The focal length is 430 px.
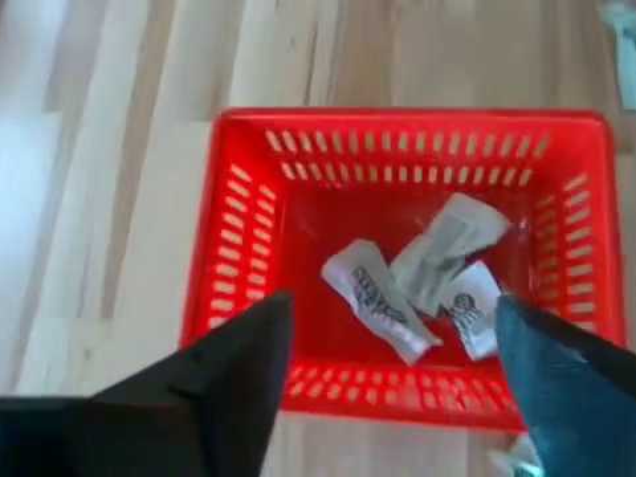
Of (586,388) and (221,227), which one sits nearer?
(586,388)

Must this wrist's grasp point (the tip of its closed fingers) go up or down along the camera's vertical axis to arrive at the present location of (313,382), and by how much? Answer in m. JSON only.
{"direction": "down", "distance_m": 0.038}

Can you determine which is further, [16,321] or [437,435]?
[16,321]

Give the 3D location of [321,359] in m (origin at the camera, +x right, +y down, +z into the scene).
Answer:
(0.002, 0.057, 0.202)

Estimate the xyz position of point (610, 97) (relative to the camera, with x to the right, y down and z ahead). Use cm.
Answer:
(15.1, -7.3, 20.7)

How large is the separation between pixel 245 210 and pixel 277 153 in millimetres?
30

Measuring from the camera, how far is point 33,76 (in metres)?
0.284

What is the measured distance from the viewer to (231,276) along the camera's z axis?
0.609ft

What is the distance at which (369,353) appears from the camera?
19.9 cm

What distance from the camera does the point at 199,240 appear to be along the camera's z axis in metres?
0.171

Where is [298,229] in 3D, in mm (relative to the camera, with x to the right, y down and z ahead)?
(-9, -4, 221)

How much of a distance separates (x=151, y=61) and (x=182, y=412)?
0.261 metres

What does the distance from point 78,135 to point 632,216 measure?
30.4 centimetres

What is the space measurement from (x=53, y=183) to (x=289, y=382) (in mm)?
186

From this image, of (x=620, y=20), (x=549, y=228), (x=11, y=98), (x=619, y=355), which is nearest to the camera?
(x=619, y=355)

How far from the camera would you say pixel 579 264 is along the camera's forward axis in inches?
6.11

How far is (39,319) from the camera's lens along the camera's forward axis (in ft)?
0.790

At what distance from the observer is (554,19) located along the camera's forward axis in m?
0.224

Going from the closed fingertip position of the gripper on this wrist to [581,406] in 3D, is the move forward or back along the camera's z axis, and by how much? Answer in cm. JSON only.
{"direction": "back", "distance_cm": 3.8}

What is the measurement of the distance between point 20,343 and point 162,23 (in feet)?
0.658

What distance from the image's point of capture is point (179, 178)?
0.246 metres

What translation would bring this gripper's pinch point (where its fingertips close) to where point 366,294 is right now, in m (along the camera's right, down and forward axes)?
(0.001, 0.005, 0.087)

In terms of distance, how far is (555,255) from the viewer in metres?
0.173

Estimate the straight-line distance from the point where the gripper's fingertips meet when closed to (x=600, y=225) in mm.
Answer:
90

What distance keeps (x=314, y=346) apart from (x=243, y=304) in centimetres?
4.0

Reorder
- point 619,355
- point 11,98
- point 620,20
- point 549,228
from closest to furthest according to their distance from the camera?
1. point 619,355
2. point 549,228
3. point 620,20
4. point 11,98

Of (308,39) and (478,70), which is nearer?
(478,70)
